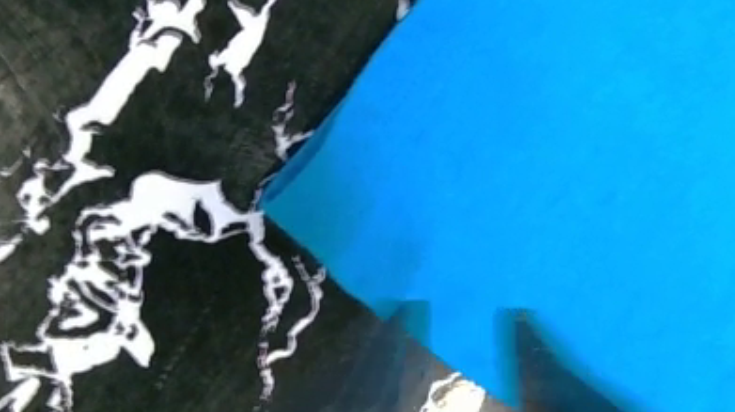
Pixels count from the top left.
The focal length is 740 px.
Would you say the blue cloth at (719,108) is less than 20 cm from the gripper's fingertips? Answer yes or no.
Yes
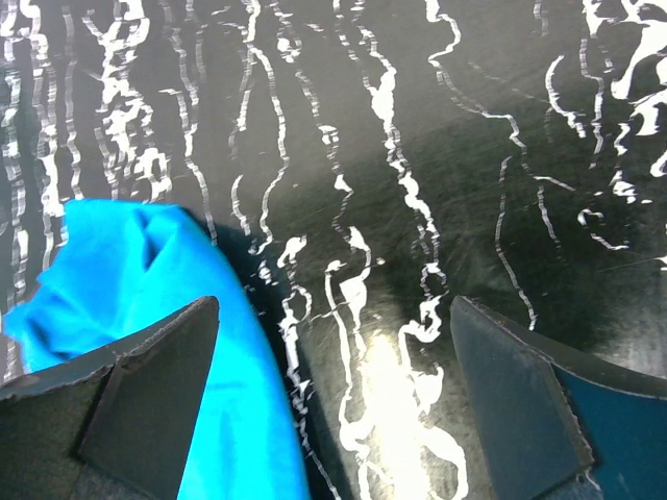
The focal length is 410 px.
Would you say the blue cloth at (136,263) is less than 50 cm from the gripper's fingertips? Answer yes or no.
Yes
